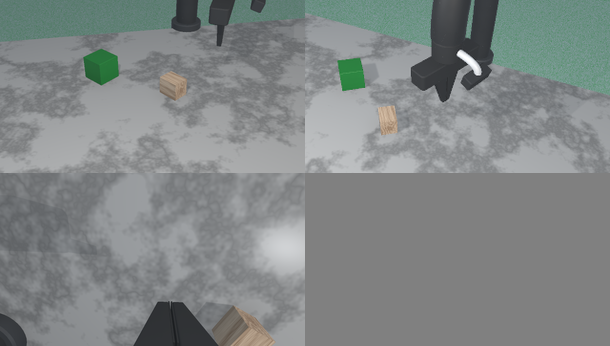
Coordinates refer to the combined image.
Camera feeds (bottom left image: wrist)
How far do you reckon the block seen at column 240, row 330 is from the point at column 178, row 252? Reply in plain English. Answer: I get 11.2 centimeters.
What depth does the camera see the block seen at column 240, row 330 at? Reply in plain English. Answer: About 17.2 centimeters from the camera.
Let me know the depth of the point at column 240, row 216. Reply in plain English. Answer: 17.0 centimeters, roughly.
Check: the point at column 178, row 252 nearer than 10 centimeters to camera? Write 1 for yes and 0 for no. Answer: 0
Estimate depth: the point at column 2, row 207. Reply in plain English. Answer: Maybe 19.1 centimeters.
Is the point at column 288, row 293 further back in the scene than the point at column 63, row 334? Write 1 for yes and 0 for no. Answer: 0
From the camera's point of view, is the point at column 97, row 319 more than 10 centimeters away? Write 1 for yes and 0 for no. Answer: 1
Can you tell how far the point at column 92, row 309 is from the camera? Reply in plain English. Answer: Its depth is about 22.5 centimeters.
